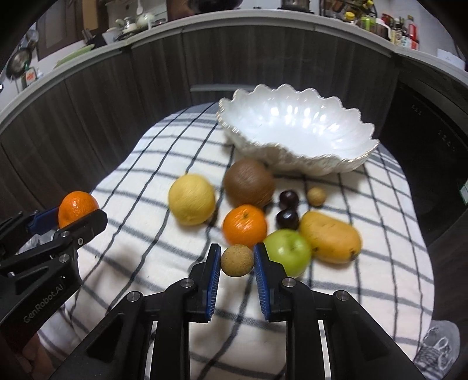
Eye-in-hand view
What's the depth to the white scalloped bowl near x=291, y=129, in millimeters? About 342 mm.
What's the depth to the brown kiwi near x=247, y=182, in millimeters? About 196 mm.
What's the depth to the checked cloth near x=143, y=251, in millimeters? About 188 mm.
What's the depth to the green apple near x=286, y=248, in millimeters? About 145 mm.
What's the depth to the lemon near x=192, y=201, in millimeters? About 178 mm.
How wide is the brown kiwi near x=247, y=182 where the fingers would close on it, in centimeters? About 5.4 cm.
